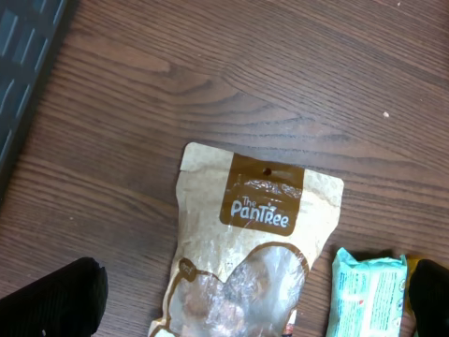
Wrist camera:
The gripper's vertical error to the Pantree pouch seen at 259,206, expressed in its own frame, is 7.6 centimeters down.
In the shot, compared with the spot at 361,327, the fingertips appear higher.
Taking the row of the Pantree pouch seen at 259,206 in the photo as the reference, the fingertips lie below it.
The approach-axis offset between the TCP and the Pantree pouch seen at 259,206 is 15.7 centimeters.
